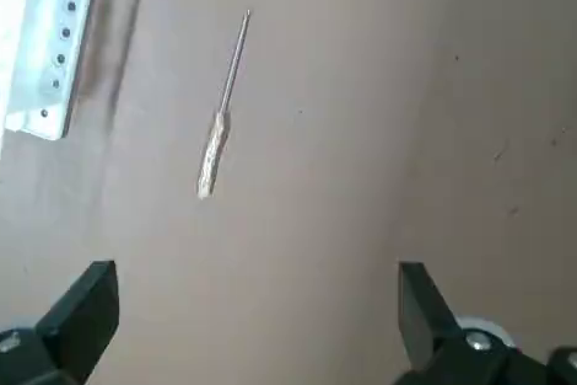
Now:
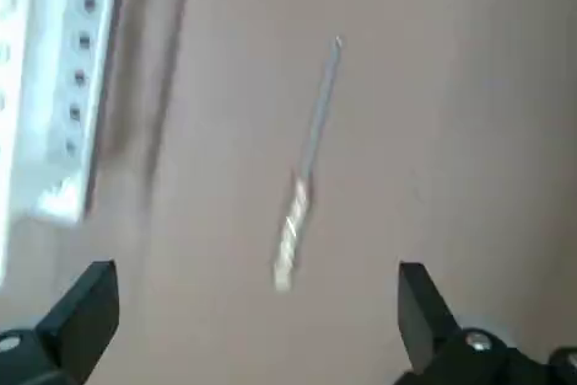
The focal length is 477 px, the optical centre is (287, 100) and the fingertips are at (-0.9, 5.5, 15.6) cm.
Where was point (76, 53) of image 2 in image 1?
[65, 15]
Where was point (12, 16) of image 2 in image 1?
out of view
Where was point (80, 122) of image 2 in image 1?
[64, 66]
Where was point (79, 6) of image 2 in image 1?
out of view
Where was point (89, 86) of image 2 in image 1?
[72, 40]
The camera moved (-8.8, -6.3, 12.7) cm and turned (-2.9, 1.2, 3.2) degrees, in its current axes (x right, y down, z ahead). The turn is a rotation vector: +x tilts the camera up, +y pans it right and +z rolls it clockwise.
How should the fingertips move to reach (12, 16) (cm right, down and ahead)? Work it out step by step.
In image 1: out of view, so can't triangulate
Depth by eye ≈ 25.7 cm
Right of the camera ≈ -15.0 cm
Down from the camera ≈ -4.6 cm
From the fingertips = (right, down, depth) − fingertips = (-15.0, -4.6, 25.7) − (-0.9, 5.5, 15.6) = (-14.1, -10.1, 10.1) cm
Between the fingers? no
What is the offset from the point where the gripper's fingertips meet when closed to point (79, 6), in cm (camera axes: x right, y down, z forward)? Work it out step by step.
In image 1: out of view, so can't triangulate
Depth by eye ≈ 31.0 cm
Right of the camera ≈ -13.7 cm
Down from the camera ≈ -6.1 cm
From the fingertips = (right, down, depth) − fingertips = (-13.7, -6.1, 31.0) − (-0.9, 5.5, 15.6) = (-12.8, -11.6, 15.4) cm
Between the fingers? no
